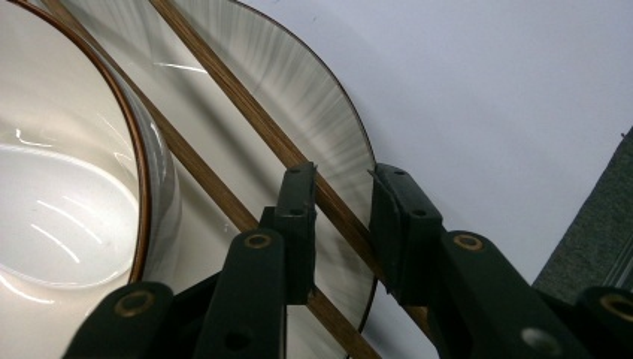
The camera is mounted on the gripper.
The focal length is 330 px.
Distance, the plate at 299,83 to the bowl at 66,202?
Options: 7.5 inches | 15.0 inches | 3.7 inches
3.7 inches
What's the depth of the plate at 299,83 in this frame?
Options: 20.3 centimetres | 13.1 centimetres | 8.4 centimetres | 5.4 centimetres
13.1 centimetres
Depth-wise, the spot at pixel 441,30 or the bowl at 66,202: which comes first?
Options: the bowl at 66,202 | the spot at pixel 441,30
the bowl at 66,202
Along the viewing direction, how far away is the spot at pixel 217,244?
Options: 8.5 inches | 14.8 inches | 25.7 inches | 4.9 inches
4.9 inches
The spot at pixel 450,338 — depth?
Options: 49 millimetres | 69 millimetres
69 millimetres
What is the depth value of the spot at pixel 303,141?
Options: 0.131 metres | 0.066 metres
0.131 metres
